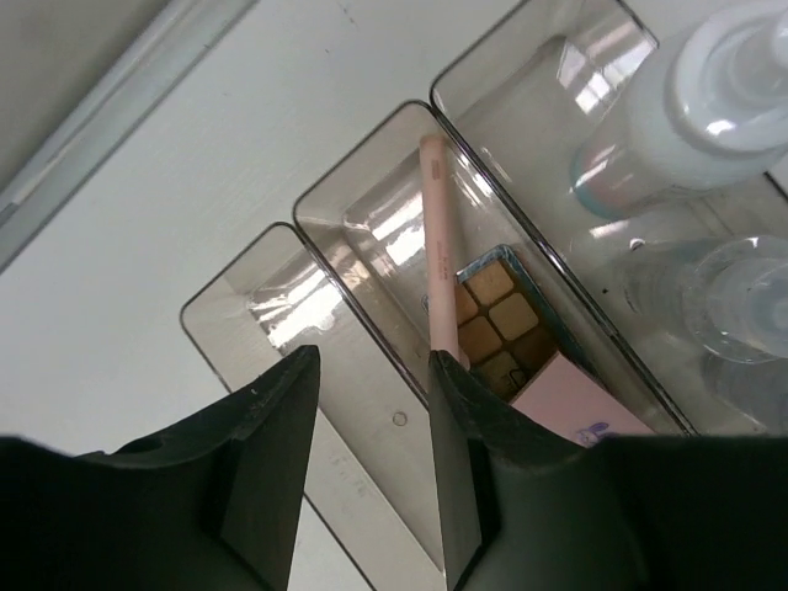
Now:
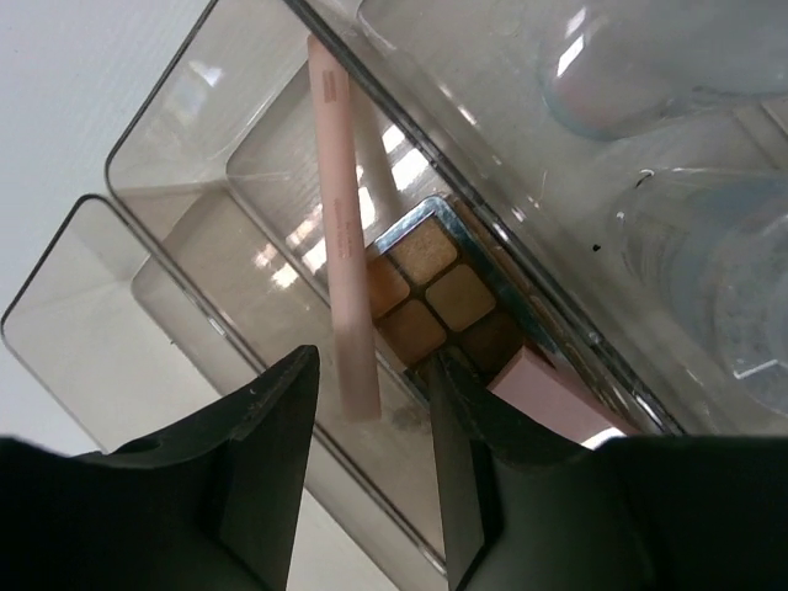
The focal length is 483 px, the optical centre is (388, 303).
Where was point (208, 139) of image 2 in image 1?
[332, 196]
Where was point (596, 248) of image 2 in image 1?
[605, 291]
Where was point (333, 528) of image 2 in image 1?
[385, 508]
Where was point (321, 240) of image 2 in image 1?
[410, 272]
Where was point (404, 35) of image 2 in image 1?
[483, 142]
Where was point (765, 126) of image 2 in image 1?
[712, 219]
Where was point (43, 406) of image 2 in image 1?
[144, 396]
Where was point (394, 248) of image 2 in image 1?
[470, 278]
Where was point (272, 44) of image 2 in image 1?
[390, 139]
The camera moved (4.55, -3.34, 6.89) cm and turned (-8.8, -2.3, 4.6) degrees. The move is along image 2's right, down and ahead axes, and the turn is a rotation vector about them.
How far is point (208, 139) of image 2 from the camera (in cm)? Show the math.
In image 1: (332, 196)
Lens distortion: small
Corrected for the turn = (332, 196) rotated by (8.8, 2.3, -4.6) degrees = (338, 120)
Disparity in x = 338 - 208 = 130 px
Pixels from centre = 338 - 388 = -50 px
Depth = (focal length * move right - pixels from centre * move ahead) / disparity = (483 * 4.55 - (-50) * 6.89) / 130 = (2197.65 - (-344.5)) / 130 = 2542.15 / 130 = 19.6 cm
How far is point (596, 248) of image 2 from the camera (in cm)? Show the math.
In image 1: (605, 291)
Lens distortion: small
Corrected for the turn = (605, 291) rotated by (8.8, 2.3, -4.6) degrees = (628, 196)
Disparity in y = 196 - 248 = -52 px
Pixels from centre = 196 - 303 = -107 px
Depth = (focal length * move down - pixels from centre * move ahead) / disparity = (483 * (-3.34) - (-107) * 6.89) / (-52) = (-1613.22 - (-737.23)) / (-52) = -875.99 / (-52) = 16.8 cm
